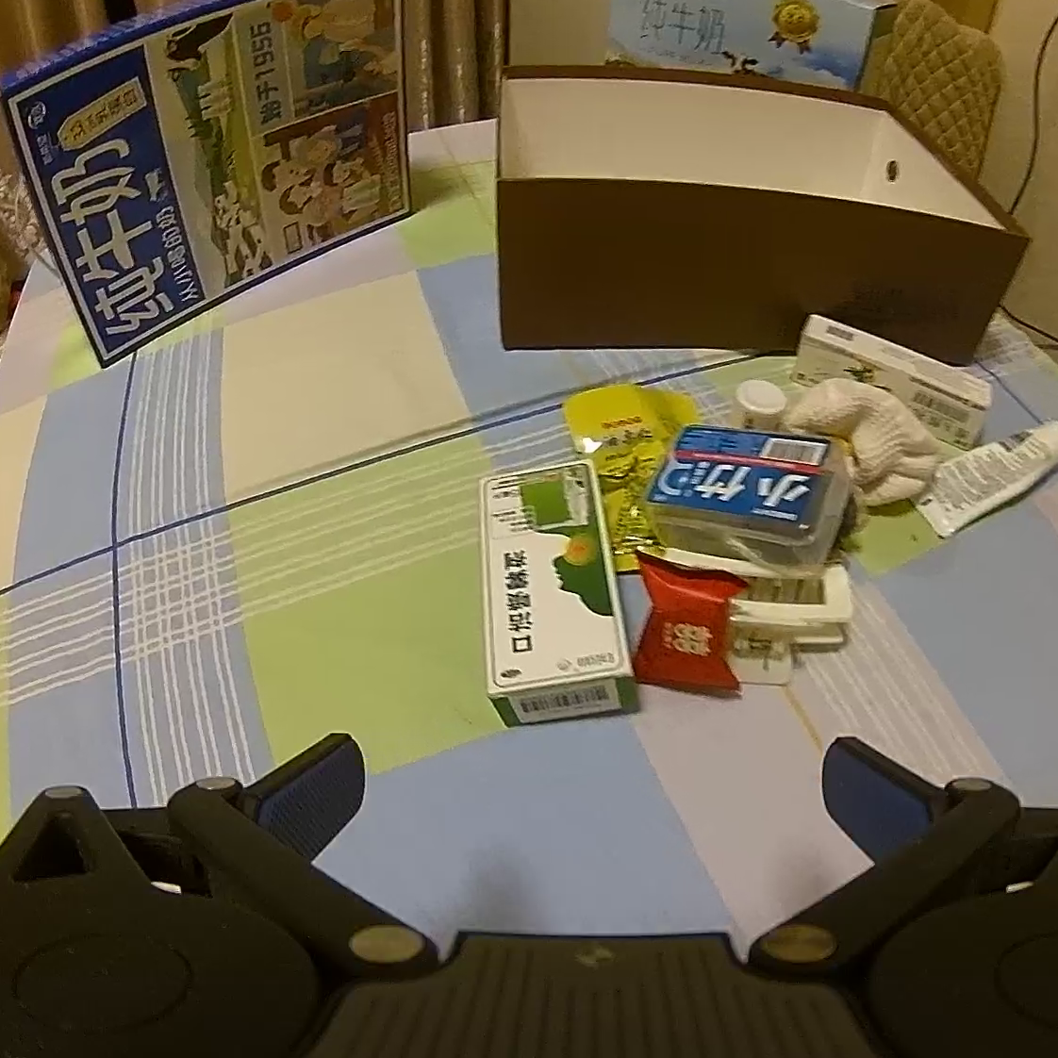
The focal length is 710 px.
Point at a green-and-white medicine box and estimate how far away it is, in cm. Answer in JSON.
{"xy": [555, 600], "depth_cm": 28.2}
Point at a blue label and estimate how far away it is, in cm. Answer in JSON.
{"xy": [749, 493], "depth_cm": 29.0}
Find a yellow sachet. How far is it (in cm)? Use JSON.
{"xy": [625, 437], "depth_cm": 35.3}
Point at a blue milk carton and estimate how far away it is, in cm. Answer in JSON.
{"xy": [205, 162], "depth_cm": 35.2}
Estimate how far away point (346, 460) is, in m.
0.366
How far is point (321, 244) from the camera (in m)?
0.473
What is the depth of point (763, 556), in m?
0.296
